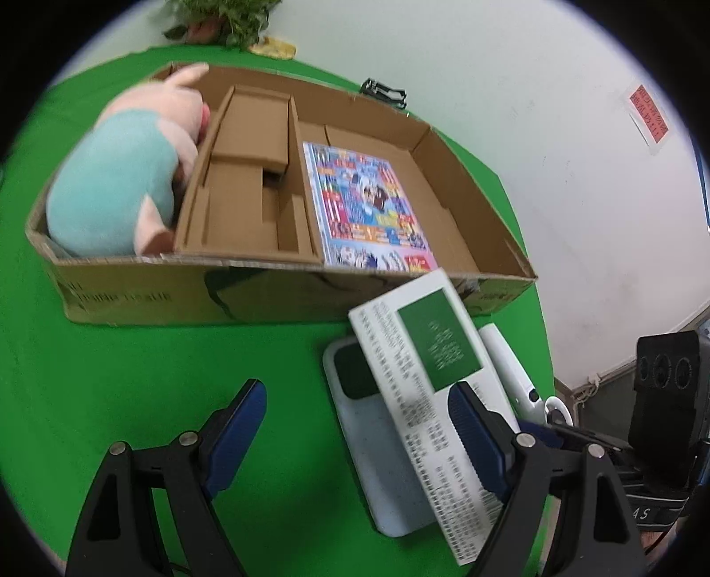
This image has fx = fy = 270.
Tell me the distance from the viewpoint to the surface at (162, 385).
Estimated at 6.2 in.
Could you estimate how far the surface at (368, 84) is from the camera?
29.8 in.
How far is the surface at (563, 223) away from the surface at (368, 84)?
My estimate is 38.4 in.
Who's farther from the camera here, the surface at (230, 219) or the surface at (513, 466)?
The farther one is the surface at (230, 219).
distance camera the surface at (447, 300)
6.5 in.
